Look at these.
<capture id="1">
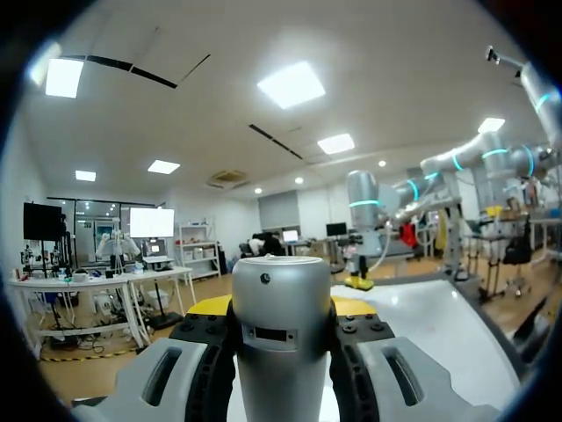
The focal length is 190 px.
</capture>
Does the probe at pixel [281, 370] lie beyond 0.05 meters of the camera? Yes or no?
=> yes
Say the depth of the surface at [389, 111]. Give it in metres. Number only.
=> 2.16
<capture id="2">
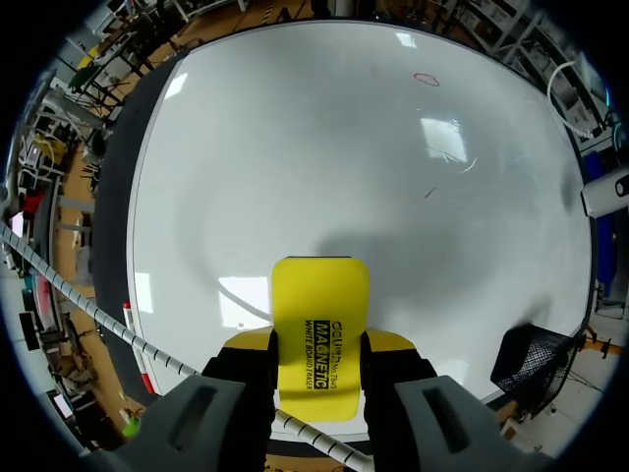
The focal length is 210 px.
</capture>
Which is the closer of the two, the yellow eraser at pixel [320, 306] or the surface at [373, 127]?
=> yellow eraser at pixel [320, 306]
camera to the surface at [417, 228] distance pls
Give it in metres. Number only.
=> 0.17
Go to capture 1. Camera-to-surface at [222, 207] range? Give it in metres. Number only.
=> 5.46
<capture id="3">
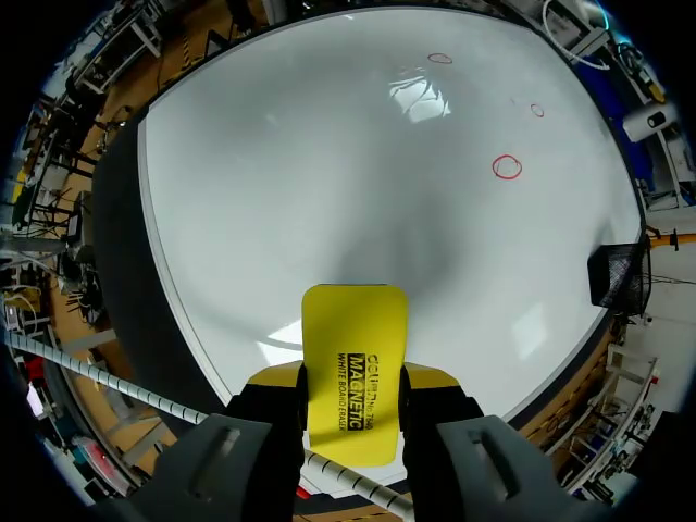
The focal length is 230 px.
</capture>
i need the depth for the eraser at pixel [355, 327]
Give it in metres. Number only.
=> 0.09
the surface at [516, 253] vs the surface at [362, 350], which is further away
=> surface at [516, 253]
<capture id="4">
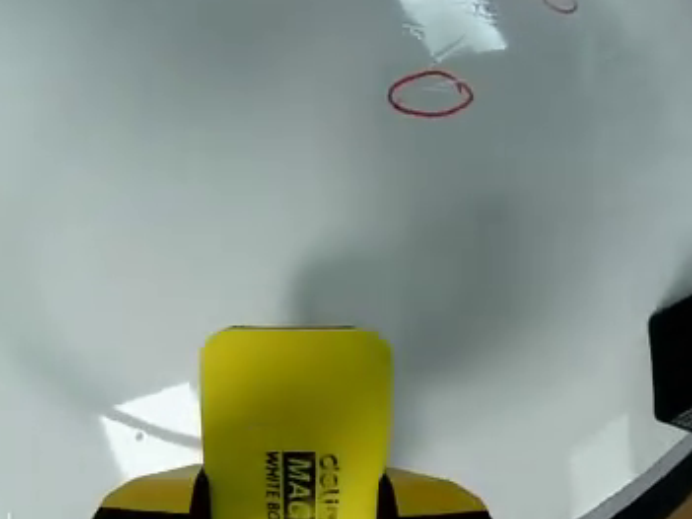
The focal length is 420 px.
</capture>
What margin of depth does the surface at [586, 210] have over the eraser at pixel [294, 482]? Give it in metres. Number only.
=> 0.12
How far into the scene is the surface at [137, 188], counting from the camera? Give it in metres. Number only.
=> 0.18
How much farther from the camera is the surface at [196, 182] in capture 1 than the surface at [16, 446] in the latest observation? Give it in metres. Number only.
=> 4.29
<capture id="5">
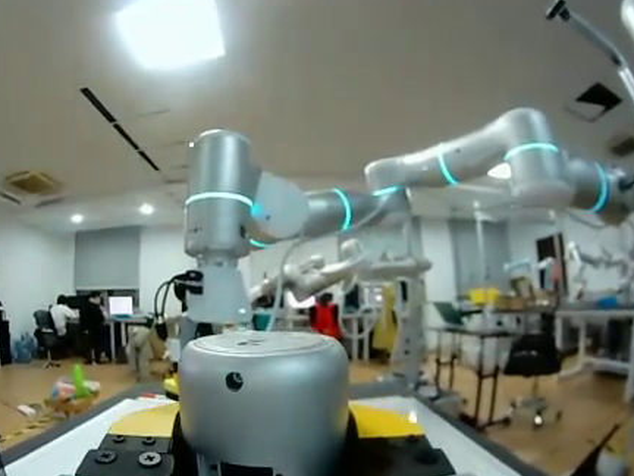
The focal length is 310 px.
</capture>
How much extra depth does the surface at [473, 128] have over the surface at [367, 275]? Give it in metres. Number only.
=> 1.10
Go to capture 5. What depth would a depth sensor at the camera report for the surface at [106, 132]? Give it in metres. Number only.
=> 2.41
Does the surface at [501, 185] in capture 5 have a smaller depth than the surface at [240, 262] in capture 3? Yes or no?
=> no
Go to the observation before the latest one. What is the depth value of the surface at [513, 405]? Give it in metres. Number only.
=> 0.19
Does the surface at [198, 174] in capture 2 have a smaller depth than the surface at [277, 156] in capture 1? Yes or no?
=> yes
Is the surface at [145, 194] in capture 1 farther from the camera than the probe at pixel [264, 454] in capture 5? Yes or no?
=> yes
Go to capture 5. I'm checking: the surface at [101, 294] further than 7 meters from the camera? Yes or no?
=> no
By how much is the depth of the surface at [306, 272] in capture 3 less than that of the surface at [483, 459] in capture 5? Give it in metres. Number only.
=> 0.10
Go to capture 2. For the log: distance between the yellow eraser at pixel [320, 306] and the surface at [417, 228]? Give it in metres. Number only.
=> 0.12
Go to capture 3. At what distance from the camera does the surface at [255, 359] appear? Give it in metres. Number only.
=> 0.17
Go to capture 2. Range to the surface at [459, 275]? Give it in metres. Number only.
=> 0.16
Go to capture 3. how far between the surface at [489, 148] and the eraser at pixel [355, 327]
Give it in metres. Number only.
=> 0.22
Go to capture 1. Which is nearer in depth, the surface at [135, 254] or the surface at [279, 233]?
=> surface at [135, 254]
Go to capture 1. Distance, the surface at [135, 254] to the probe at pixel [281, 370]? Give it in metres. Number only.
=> 3.12
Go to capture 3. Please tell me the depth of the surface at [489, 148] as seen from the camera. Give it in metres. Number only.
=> 0.18
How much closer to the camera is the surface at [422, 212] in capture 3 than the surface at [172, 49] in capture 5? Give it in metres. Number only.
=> 1.43
